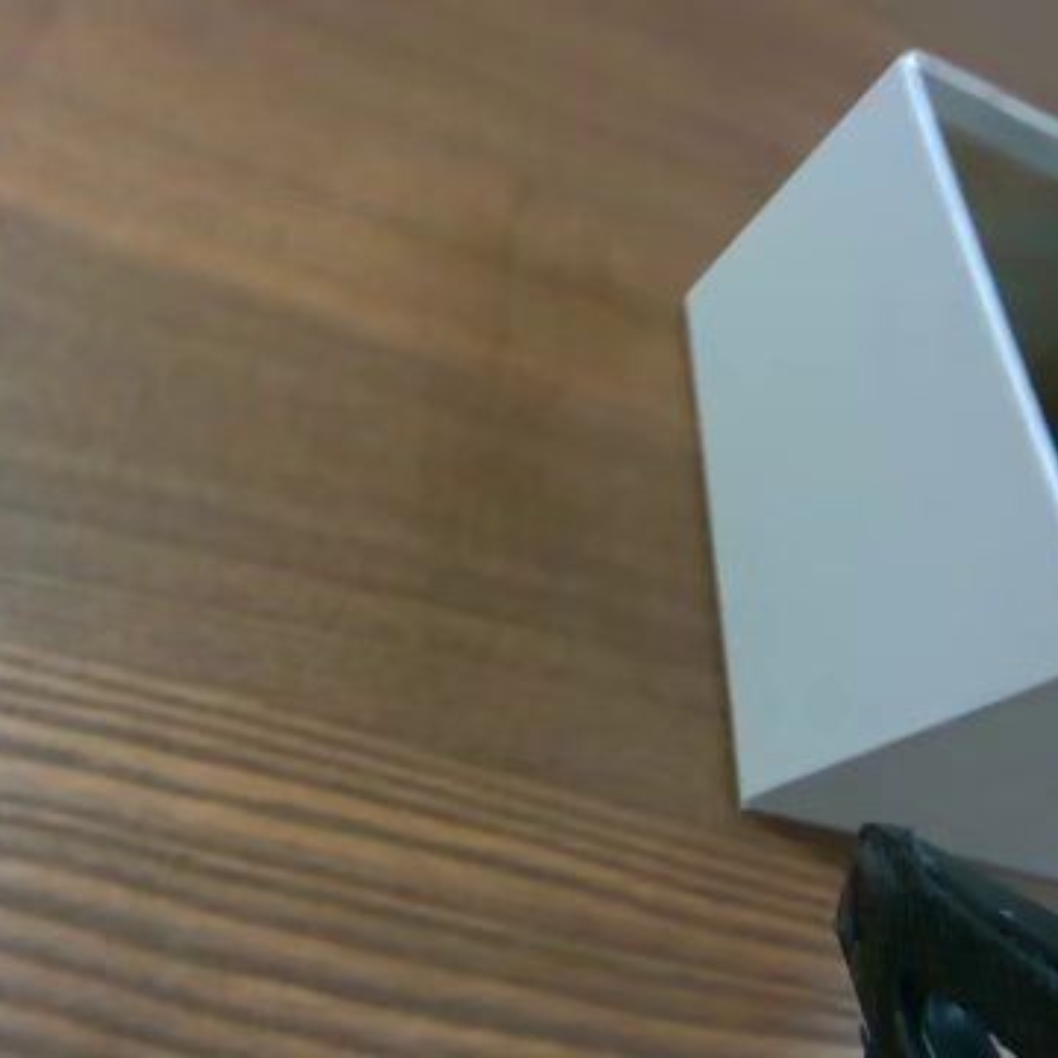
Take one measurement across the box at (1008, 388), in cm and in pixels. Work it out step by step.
Physical span ≈ 21.5 cm
Edges: (1008, 95), (1008, 865)
Span in pixels = 865 − 95 = 770 px
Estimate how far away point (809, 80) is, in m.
0.477
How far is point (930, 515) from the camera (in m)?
0.203
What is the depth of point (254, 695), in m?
0.211
